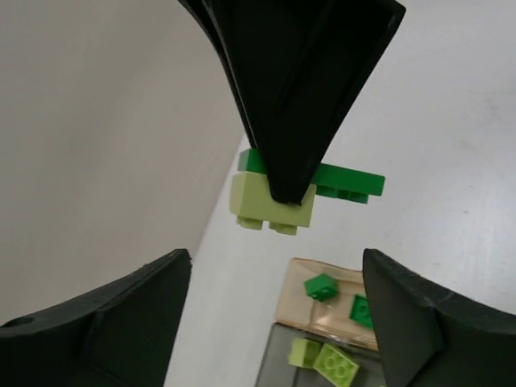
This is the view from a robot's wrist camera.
Prompt: Would the pale yellow-green lego located at (252, 202) take up more of the picture if it were relocated to the dark green lego located at (321, 288)'s position?
Response: no

Prompt: Judging sizes from this photo as if everything were the same distance away, would you underestimate or overestimate the size of the pale yellow-green lego located at (252, 202) relative to the dark green lego located at (321, 288)?
Response: overestimate

